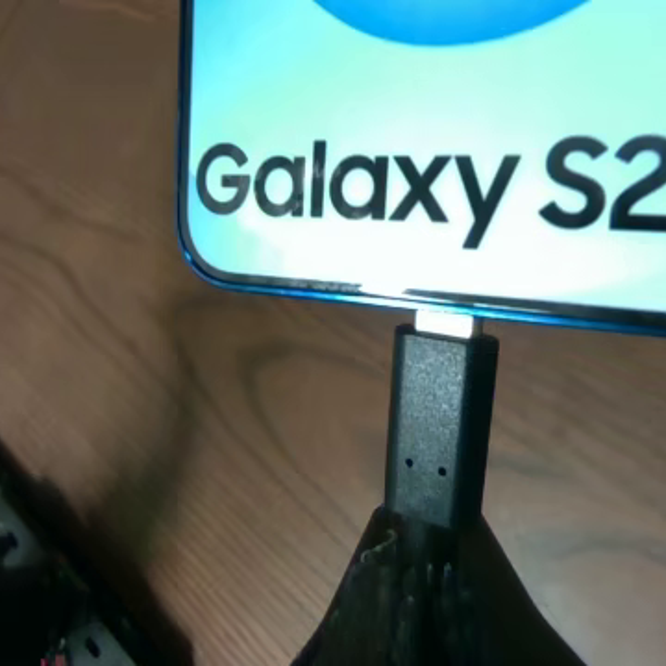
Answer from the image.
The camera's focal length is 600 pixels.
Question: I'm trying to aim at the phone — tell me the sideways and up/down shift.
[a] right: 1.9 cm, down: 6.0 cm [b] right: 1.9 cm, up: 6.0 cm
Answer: [b] right: 1.9 cm, up: 6.0 cm

